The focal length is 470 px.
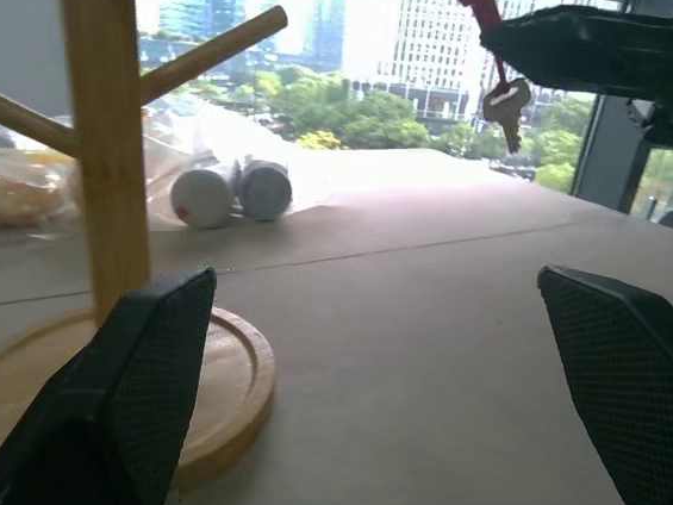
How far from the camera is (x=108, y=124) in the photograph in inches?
6.16

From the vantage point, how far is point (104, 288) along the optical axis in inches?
7.05

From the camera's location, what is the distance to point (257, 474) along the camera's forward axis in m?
0.172

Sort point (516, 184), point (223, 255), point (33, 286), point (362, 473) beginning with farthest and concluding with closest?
point (516, 184) → point (223, 255) → point (33, 286) → point (362, 473)

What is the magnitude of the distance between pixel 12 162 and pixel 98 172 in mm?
283

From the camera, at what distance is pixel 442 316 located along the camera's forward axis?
0.994ft

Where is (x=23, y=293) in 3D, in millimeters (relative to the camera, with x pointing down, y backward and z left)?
(24, -273, 185)

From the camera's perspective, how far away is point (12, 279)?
288mm

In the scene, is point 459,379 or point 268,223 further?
point 268,223

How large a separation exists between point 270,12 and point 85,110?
79 mm

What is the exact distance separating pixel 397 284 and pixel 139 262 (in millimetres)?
202

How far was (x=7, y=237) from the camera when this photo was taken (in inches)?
13.60

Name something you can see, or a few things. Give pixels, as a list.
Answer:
- small silvery key (506,105)

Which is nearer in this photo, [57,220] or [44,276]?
[44,276]

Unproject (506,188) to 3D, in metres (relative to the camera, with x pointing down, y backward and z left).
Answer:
(-0.092, -0.673, -0.244)

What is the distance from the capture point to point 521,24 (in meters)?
0.187

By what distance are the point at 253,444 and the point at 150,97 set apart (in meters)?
0.143

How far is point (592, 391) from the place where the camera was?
0.267 ft
